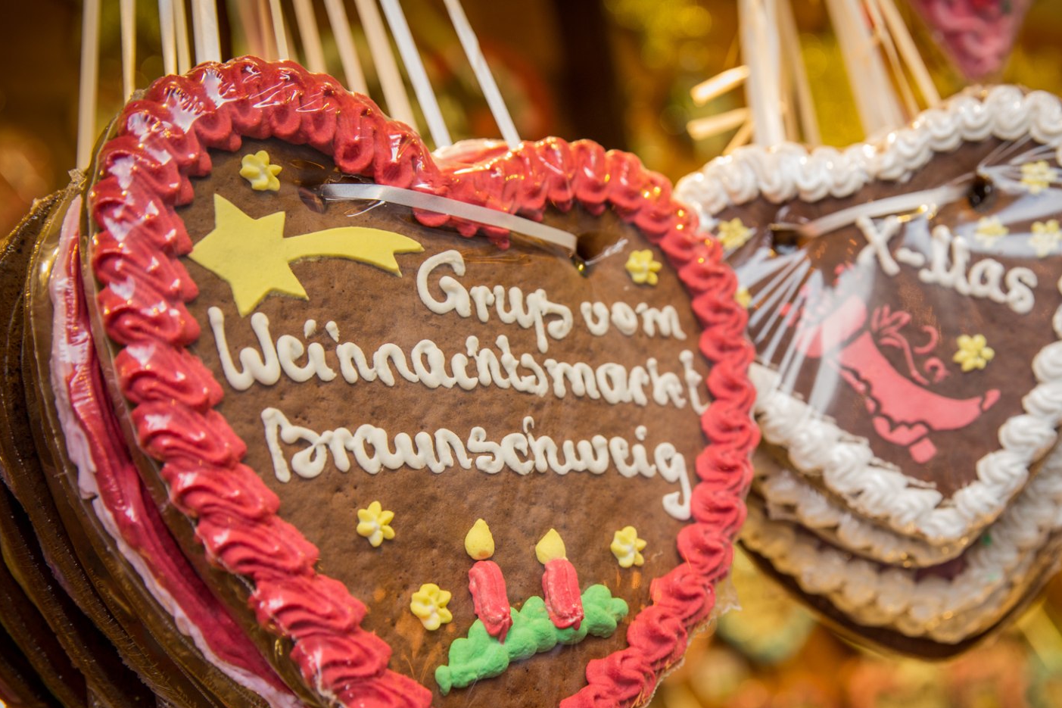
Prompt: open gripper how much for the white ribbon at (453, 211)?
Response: Side to side, the width of the white ribbon at (453, 211) is about 0.4cm.

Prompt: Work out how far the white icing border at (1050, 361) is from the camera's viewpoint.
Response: The depth of the white icing border at (1050, 361) is 48.9cm.

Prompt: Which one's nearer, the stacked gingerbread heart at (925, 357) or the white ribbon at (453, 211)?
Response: Of the stacked gingerbread heart at (925, 357) and the white ribbon at (453, 211), the camera is closer to the white ribbon.

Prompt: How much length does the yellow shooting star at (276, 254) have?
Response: In real life, the yellow shooting star at (276, 254) is about 5.8cm long.

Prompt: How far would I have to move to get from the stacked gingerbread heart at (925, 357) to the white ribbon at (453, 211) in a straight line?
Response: From the stacked gingerbread heart at (925, 357) to the white ribbon at (453, 211) it is 18.3cm.

